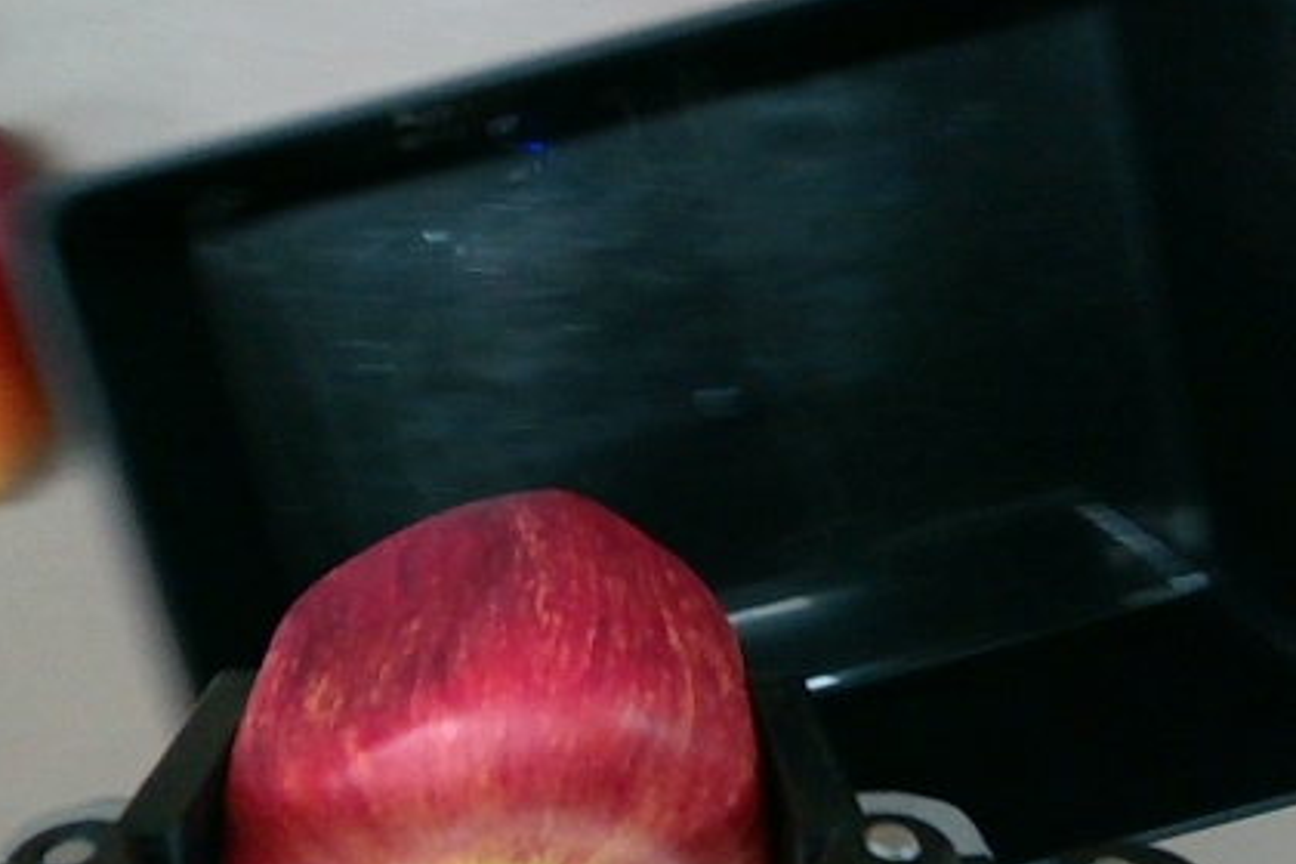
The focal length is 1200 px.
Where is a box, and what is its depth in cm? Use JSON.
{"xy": [927, 288], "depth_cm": 39.6}
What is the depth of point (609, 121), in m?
0.38
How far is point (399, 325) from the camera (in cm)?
39.1
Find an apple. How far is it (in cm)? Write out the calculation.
Pixel: (495, 797)
Endpoints: (236, 745), (754, 745)
Apparent size = 754 - 236 = 518 px
Physical size ~ 5.9 cm
Distance = focal length * physical size / apparent size = 1200 * 5.9 / 518 = 13.7 cm
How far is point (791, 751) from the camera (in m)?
0.13
